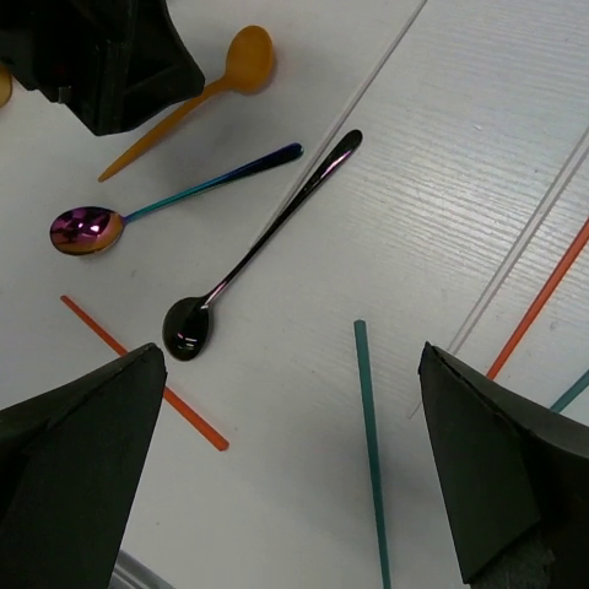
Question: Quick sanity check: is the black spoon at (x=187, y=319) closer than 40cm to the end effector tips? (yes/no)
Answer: Yes

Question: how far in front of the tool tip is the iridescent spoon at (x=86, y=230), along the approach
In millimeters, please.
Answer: 191mm

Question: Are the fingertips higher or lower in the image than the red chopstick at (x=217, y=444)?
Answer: Higher

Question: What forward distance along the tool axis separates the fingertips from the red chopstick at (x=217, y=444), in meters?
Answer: 0.055m

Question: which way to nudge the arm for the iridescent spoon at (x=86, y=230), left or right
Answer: Left

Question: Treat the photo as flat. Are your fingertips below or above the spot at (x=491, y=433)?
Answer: Above

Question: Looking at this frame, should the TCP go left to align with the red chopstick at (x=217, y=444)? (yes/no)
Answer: Yes

